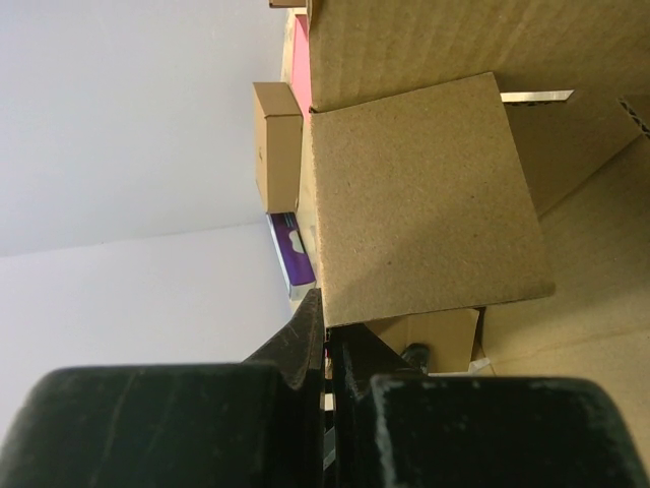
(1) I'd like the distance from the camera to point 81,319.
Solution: 0.838 m
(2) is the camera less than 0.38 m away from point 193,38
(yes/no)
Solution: no
